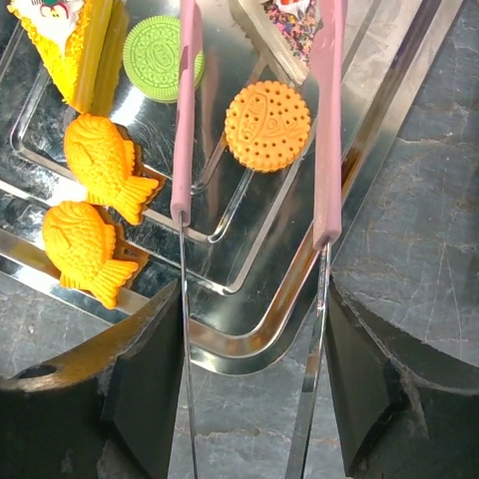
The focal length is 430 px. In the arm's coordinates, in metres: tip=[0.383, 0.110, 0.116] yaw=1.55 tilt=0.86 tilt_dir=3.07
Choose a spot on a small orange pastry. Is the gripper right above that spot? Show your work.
Small orange pastry: at (78, 237)
Spot straight below the gripper: (246, 264)
Offset right in the picture ≈ -0.090 m
Offset up in the picture ≈ 0.017 m
Picture right, in the arm's axes = (cos(yaw), sin(yaw)) = (cos(1.55), sin(1.55)) = (0.021, 1.000)
Picture up, in the arm's axes = (-sin(yaw), cos(yaw)) = (-1.000, 0.021)
Move = offset right · picture right + offset up · picture up = -0.090 · (0.021, 1.000) + 0.017 · (-1.000, 0.021) = (-0.019, -0.090) m
Target = tip + move = (0.383, 0.110) + (-0.019, -0.090) = (0.364, 0.020) m
Distance to move = √((-0.019)² + (-0.090)²) = 0.092 m
Lined up (within 0.02 m)? 0.092 ≥ 0.02, so no
